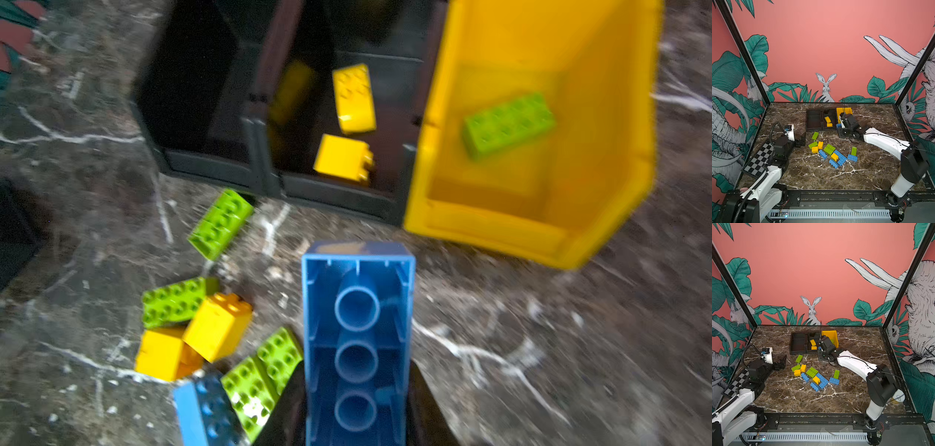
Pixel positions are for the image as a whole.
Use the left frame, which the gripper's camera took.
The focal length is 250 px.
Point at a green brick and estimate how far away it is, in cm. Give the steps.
Location: (509, 124)
Edges: (499, 104), (515, 146)
Size in pixels = sqrt((515 - 499)^2 + (146 - 104)^2) = 45 px
Actual size: about 3.6 cm
Distance = focal length * actual size / size in pixels = 250 * 3.6 / 45 = 20.0 cm
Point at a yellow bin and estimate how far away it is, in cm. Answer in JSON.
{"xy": [608, 194], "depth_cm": 15.1}
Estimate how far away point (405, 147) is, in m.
0.158
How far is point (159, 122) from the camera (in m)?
0.223
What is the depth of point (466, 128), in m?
0.217
